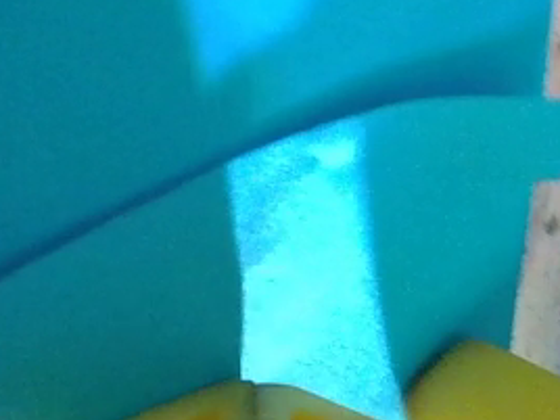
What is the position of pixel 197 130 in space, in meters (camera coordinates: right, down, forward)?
(-0.008, -0.007, 0.076)

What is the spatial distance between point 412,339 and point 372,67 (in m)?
0.042

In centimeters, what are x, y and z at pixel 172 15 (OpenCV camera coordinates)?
(-0.9, -1.7, 6.9)

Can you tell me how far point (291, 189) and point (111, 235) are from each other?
0.021 metres

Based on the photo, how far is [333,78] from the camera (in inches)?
3.35

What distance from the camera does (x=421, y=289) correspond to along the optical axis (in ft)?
0.363

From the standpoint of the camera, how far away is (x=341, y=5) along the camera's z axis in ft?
0.269

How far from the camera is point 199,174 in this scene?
0.256ft

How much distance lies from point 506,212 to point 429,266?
17 mm

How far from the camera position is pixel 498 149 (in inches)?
4.31

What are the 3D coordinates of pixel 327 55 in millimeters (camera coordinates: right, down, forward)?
(5, -16, 83)

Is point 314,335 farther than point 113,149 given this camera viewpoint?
Yes

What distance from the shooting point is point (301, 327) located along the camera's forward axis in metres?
0.097

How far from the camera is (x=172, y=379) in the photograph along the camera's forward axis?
0.086 meters

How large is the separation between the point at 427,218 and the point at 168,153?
0.043m

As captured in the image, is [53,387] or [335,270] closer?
[53,387]

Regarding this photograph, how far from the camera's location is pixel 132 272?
0.254ft

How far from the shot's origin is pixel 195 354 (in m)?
0.087
